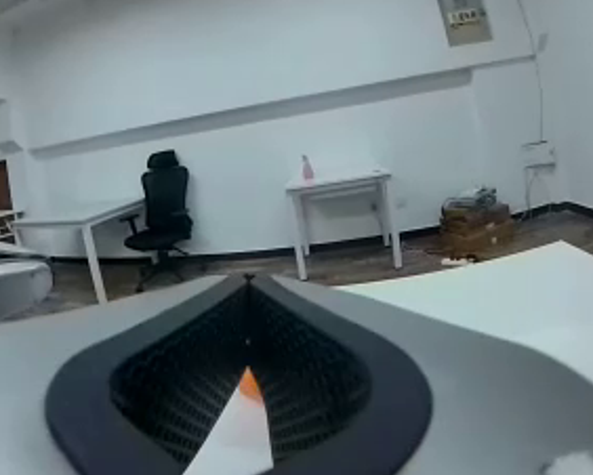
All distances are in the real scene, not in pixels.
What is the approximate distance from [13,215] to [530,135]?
5277 mm

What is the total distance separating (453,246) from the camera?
2384mm

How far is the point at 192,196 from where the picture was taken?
109.58 inches

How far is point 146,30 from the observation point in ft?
7.32

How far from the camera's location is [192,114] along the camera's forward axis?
2.48 metres

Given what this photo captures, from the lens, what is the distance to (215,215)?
9.248ft

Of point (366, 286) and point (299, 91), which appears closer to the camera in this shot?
point (366, 286)

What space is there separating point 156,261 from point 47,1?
2.94 meters

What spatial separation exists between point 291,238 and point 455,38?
85.63 inches

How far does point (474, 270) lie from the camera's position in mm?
656

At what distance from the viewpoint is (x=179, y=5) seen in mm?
2136

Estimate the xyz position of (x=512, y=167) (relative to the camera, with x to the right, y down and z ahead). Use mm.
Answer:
(1829, -476, 2427)

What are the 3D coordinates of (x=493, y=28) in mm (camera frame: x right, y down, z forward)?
(1702, -1566, 2033)

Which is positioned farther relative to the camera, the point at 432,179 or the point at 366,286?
the point at 432,179

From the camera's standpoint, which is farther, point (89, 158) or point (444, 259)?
point (89, 158)

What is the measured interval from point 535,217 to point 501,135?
0.75m

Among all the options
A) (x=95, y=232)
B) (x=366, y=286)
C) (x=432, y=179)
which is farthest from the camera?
(x=95, y=232)

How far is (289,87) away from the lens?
234.3cm

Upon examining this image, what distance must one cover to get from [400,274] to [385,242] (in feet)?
1.75

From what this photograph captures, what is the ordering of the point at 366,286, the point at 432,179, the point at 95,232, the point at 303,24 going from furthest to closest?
1. the point at 95,232
2. the point at 432,179
3. the point at 303,24
4. the point at 366,286

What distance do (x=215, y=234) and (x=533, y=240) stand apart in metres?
2.55

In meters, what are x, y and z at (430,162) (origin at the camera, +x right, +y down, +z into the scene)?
(1.108, -0.561, 2.501)

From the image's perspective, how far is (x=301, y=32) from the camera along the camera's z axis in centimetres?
217.6
